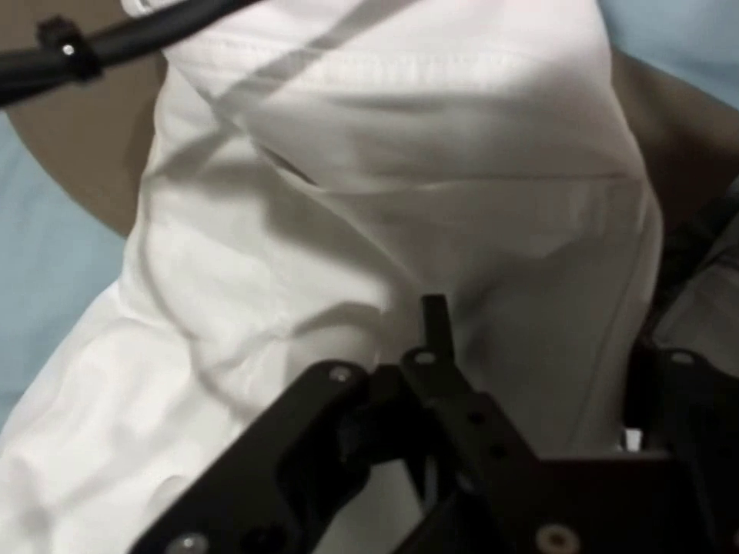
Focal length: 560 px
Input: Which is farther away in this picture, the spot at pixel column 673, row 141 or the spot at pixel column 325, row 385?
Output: The spot at pixel column 673, row 141.
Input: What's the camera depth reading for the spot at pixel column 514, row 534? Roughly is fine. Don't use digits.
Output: Seven centimetres.
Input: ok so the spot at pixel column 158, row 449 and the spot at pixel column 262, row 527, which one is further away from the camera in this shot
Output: The spot at pixel column 158, row 449.
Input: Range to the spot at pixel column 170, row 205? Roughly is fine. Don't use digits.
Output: Twenty-four centimetres.
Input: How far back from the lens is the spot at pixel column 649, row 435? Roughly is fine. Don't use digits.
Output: Thirteen centimetres.
